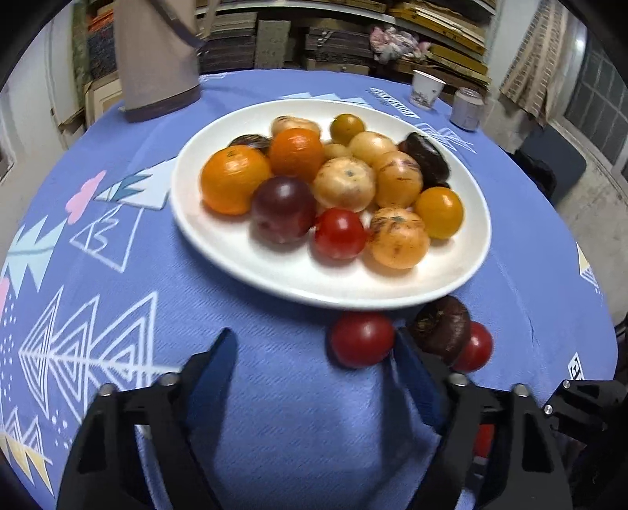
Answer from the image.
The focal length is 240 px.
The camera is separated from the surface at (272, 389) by 11 cm.
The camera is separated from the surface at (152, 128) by 26 cm.
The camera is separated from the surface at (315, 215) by 14 cm.
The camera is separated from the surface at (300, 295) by 10 cm.
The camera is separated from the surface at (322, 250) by 14 cm.
